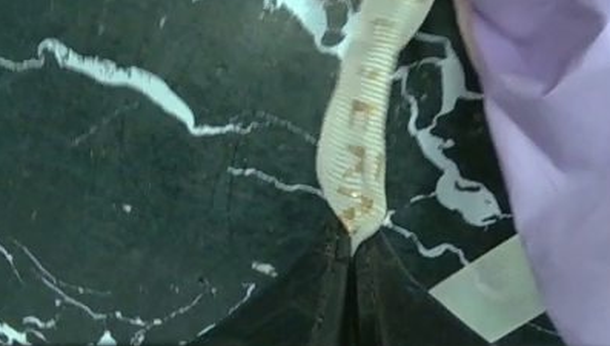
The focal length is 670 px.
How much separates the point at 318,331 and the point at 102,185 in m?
0.133

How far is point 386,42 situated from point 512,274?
0.096 meters

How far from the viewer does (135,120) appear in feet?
0.643

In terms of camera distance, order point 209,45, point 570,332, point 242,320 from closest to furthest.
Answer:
1. point 242,320
2. point 570,332
3. point 209,45

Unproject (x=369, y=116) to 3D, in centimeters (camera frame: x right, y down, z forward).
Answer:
(1.2, -1.1, 12.4)

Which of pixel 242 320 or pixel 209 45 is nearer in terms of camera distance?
pixel 242 320

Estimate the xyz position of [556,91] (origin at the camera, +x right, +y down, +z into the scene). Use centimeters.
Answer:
(4.9, -1.6, 12.4)

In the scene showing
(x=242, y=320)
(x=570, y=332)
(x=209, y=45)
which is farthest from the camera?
(x=209, y=45)

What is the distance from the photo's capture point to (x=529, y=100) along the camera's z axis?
12.9cm

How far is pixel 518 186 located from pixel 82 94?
4.96 inches

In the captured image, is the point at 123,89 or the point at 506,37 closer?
the point at 506,37

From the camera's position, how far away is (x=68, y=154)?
0.200 m

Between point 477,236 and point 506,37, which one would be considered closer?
point 506,37

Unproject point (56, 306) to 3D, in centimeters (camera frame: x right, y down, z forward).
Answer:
(-7.5, 4.1, 21.1)

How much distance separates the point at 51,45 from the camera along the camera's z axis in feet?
0.636

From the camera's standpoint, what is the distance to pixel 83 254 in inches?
8.12

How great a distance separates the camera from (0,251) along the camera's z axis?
209 millimetres

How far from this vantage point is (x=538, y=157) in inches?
5.28

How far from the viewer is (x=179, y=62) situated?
0.627 feet

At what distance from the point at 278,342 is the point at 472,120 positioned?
123 mm

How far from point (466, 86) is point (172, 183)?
9.0cm

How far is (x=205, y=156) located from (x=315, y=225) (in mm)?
38

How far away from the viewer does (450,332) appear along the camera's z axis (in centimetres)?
8.2
